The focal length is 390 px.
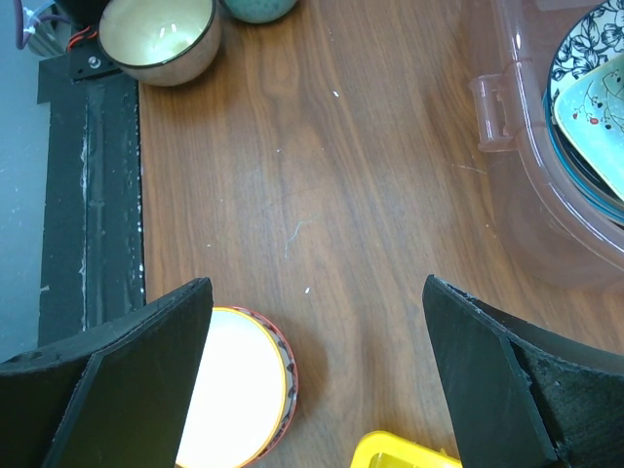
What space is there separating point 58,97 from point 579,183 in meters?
0.565

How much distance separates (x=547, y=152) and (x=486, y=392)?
15.2cm

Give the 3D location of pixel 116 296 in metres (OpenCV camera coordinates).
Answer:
(-0.203, 0.057, 0.380)

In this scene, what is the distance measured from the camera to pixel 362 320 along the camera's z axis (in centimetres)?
34.3

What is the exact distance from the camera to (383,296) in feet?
1.133

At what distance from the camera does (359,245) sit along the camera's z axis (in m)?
0.362

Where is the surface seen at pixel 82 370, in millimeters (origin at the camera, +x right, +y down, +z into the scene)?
(-43, 24, 69)

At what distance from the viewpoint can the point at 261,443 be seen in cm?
25.1

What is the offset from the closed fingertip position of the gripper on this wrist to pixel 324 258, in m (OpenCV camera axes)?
(0.006, 0.000, 0.214)

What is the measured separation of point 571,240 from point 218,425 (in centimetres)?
25.1

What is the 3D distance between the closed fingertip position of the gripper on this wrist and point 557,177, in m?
0.137

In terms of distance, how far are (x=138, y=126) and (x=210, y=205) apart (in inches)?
5.55

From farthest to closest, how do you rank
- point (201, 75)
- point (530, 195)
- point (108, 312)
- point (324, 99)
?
point (201, 75)
point (324, 99)
point (108, 312)
point (530, 195)

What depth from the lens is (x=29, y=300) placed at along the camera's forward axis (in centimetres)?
38.9

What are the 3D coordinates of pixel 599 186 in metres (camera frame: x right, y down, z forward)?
(0.211, -0.040, 0.287)

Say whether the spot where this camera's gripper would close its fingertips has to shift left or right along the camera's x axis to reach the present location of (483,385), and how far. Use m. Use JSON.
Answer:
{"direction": "right", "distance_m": 0.042}

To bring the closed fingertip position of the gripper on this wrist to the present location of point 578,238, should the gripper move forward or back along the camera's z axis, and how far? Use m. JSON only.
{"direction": "forward", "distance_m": 0.039}

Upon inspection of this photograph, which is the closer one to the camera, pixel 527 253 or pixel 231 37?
pixel 527 253

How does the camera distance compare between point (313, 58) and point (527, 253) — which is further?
point (313, 58)

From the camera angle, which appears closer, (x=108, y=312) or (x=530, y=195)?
(x=530, y=195)

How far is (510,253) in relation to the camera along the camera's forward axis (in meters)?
0.340

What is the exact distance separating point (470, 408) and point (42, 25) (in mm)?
640

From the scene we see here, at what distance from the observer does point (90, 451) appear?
0.073 m

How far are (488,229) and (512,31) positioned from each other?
0.175m

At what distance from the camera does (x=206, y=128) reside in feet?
1.393

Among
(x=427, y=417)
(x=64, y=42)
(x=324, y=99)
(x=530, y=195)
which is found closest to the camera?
(x=530, y=195)

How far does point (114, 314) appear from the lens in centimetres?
37.5
